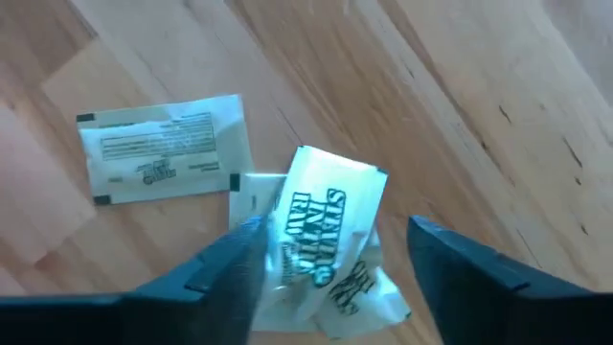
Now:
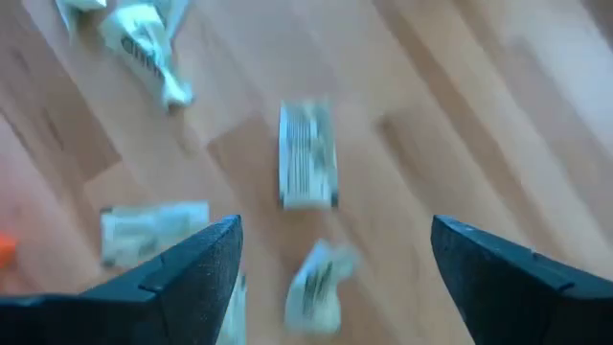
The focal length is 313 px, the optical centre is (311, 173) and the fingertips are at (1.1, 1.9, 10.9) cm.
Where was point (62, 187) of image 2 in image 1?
[13, 90]
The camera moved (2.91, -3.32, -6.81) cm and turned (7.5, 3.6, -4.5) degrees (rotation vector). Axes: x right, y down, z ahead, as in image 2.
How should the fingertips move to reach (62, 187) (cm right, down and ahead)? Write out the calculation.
Same point in image 1: (13, 90)
Lens distortion: small
With the camera's turn undone = (13, 90) rotated by (-7.5, -3.6, 4.5) degrees = (-10, 104)
Parallax in y = 104 − 187 = -83 px
Pixels from centre = 104 − 173 = -69 px
Depth = (focal length × move down − pixels from centre × move ahead) ÷ parallax = (313 × (-3.32) − (-69) × (-6.81)) ÷ (-83) = (-1039.16 − 469.89) ÷ (-83) = -1509.05 ÷ (-83) = 18.2 cm
Right of the camera ≈ -14.7 cm
Down from the camera ≈ 0.8 cm
From the fingertips = (right, down, depth) − fingertips = (-14.7, 0.8, 18.2) − (1.1, 1.9, 10.9) = (-15.8, -1.1, 7.3) cm
Would closing now pinch that exact spot? no
